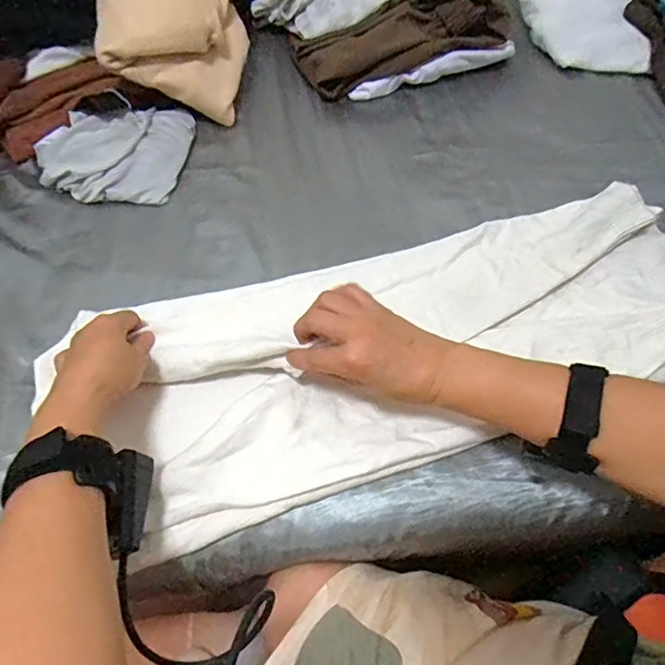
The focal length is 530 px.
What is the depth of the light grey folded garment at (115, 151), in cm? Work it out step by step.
Edge pixels: (35, 153), (190, 153)
Physical size ~ 17.5 cm
Apparent size = 190 - 35 = 155 px
Distance = focal length * physical size / apparent size = 530 * 17.5 / 155 = 59.8 cm
